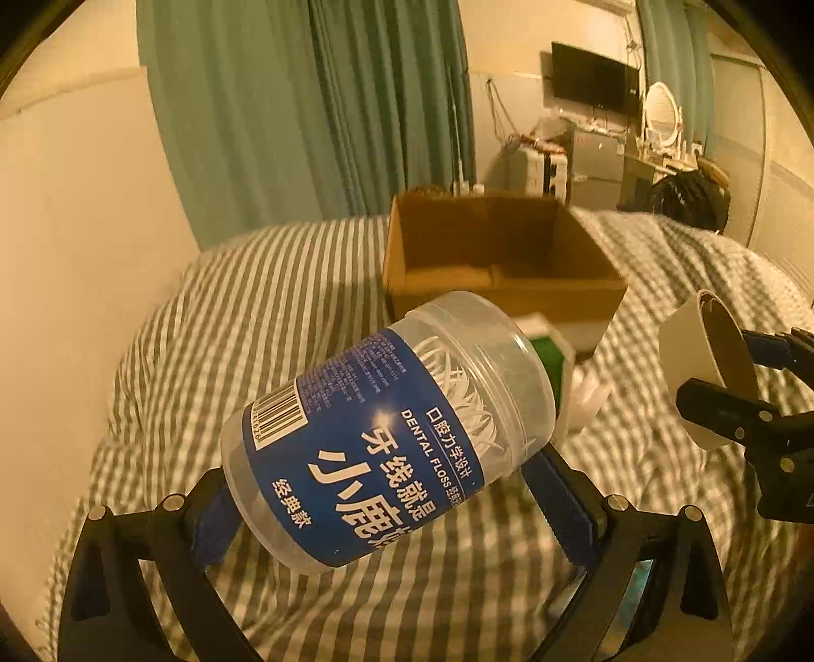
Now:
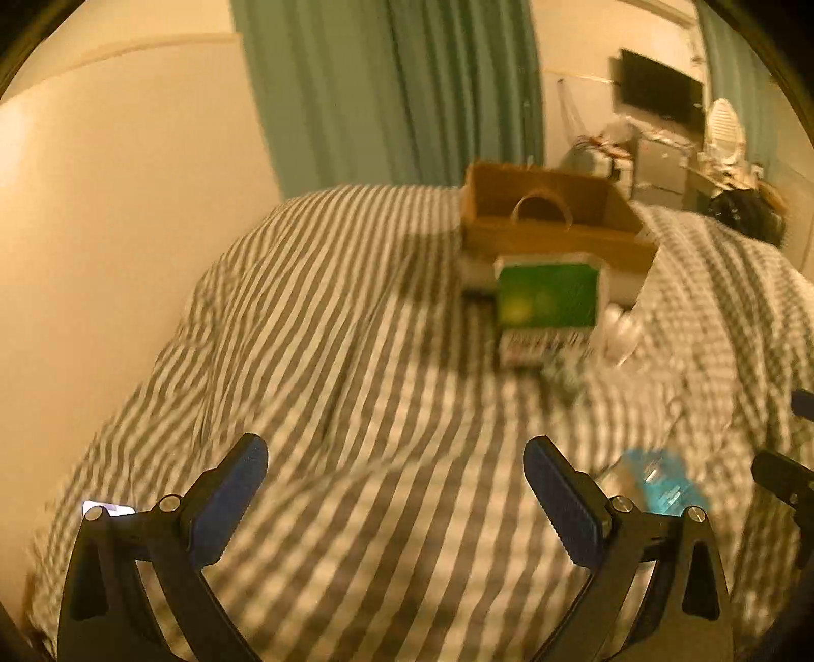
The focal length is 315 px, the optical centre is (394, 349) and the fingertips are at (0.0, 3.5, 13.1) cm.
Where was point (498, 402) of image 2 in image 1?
[447, 513]
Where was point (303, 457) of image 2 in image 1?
[252, 594]
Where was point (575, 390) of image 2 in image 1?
[534, 498]
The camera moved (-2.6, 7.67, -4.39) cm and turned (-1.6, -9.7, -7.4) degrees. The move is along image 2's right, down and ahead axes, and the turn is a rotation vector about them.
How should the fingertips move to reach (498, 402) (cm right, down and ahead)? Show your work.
Same point in image 1: (447, 513)
Lens distortion: too large to triangulate
Depth by eye: about 24.8 cm
Right of the camera: about 8.6 cm
Down from the camera: about 4.4 cm
Offset = (right, down, depth) - fingertips = (8.6, 4.4, 24.8) - (0.0, 3.5, 13.1) = (8.6, 0.9, 11.7) cm
Between the fingers? no
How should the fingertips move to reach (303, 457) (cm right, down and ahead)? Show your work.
Same point in image 1: (252, 594)
Lens distortion: too large to triangulate
Depth by eye: about 22.7 cm
Right of the camera: about -7.1 cm
Down from the camera: about 8.4 cm
Offset = (right, down, depth) - fingertips = (-7.1, 8.4, 22.7) - (0.0, 3.5, 13.1) = (-7.1, 4.9, 9.6) cm
Between the fingers? no
